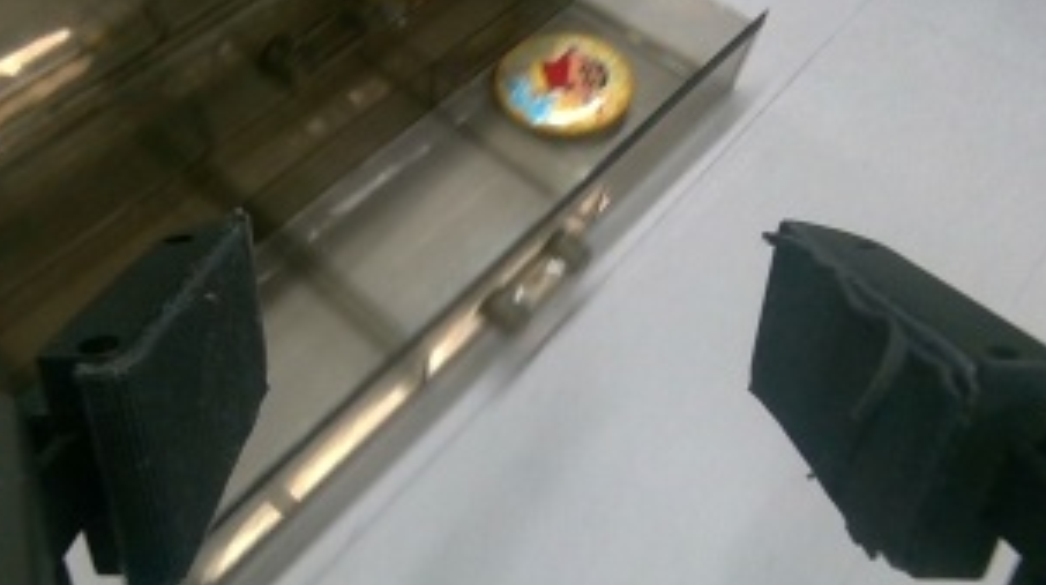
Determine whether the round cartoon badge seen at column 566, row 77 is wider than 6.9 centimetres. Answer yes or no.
no
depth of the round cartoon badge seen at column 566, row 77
Looks like 24.1 centimetres.
